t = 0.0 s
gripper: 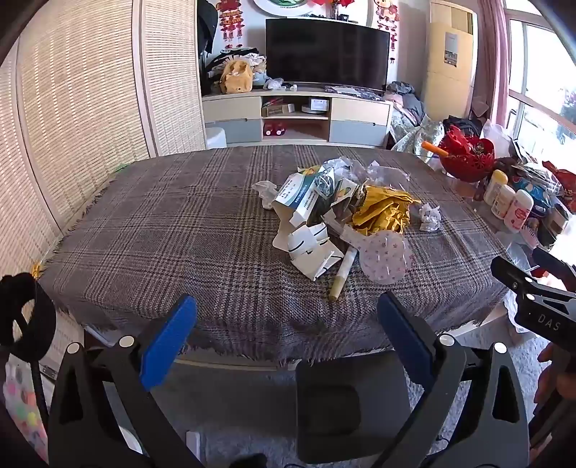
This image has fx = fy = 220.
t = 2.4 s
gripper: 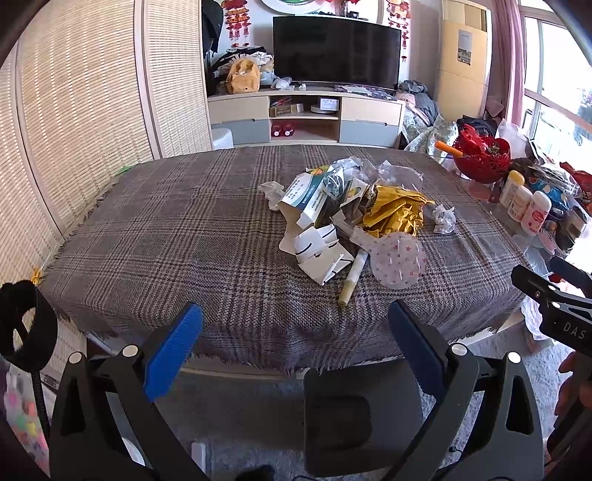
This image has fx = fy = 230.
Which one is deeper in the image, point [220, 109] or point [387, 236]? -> point [220, 109]
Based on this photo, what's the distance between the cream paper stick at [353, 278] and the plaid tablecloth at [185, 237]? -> 25.6 centimeters
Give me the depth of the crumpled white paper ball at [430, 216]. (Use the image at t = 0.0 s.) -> 34.3 centimeters
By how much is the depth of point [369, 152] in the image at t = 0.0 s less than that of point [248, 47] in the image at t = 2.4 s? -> 73.3 centimeters
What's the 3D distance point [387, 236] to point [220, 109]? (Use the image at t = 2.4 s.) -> 157.2 centimeters
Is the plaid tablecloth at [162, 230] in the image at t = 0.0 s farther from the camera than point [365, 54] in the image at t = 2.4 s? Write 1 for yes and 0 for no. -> 0
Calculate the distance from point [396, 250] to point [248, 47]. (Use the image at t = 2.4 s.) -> 199.2 centimeters
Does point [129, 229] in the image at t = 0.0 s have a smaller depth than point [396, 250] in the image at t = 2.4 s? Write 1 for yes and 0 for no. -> 0
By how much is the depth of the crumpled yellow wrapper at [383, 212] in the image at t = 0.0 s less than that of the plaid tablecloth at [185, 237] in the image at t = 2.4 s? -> 4.6 centimeters
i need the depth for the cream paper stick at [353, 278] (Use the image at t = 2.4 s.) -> 25.9 centimeters
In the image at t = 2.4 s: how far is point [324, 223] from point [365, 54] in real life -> 192.1 centimeters
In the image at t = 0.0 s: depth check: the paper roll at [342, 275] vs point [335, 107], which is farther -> point [335, 107]
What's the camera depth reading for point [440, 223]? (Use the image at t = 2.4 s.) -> 32.5 centimeters
